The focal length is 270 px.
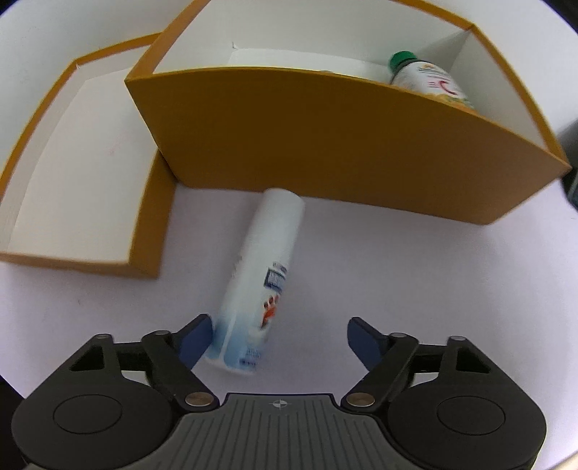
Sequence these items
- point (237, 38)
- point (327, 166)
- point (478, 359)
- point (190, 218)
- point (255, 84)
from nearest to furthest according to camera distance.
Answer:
point (478, 359) → point (255, 84) → point (327, 166) → point (190, 218) → point (237, 38)

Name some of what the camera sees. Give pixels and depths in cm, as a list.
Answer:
- shallow orange tray (72, 162): 23.4 cm
- deep orange box (325, 144): 15.7 cm
- white spray bottle (260, 274): 16.9 cm

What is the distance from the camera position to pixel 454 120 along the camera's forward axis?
11.4cm

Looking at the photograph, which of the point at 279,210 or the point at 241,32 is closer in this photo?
the point at 279,210

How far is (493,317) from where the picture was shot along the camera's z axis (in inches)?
7.36

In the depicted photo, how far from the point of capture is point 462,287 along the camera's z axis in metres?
0.196

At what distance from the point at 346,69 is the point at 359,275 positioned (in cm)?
25.5

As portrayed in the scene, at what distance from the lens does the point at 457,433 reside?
4.2 centimetres

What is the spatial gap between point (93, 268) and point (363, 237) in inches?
8.86

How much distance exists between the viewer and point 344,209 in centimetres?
21.5

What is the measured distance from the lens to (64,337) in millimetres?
178

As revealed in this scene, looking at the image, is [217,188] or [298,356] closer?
[298,356]

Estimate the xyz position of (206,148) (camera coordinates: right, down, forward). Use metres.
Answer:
(-0.051, -0.070, 0.168)

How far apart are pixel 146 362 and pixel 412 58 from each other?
14.03 inches

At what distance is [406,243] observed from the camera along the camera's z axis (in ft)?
0.680

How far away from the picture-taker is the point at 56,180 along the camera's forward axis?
227 millimetres

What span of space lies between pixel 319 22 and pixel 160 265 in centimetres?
31.6

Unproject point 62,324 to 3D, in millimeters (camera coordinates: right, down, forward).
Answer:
(-204, 66, 182)
